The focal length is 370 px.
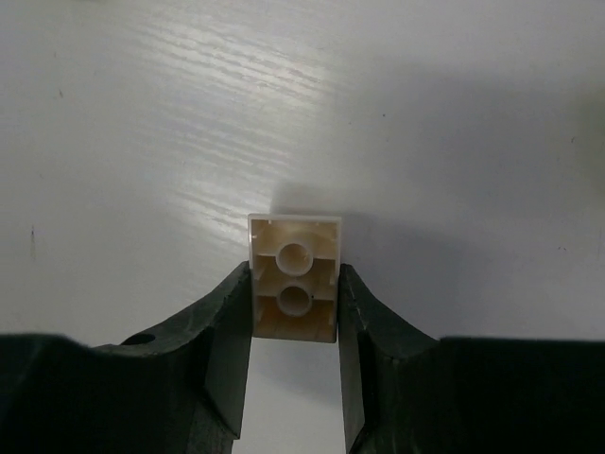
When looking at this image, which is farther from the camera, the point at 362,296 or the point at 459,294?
the point at 459,294

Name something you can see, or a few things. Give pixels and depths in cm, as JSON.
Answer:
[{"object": "pale peach lego", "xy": [293, 248], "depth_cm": 13.0}]

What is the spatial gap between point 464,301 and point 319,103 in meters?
0.092

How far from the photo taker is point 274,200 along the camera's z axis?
0.139 m

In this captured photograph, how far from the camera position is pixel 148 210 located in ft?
0.479

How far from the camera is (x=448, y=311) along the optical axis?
145 millimetres

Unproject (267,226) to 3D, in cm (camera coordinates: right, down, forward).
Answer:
(-1.5, 0.0, 12.9)

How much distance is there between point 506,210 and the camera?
0.428ft

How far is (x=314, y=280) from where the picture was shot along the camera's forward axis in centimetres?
13.0

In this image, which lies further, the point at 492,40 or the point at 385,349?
the point at 492,40

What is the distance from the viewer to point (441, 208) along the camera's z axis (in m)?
0.133

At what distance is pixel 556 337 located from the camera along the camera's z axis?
0.469ft

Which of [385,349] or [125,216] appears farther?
[125,216]

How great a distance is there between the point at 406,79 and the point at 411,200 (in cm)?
4.1

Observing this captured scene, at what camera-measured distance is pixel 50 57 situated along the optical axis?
5.20 inches

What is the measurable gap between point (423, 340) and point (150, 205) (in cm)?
11.5

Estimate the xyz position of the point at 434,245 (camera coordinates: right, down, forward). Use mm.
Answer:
(46, 8, 137)

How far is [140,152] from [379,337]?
0.113 m
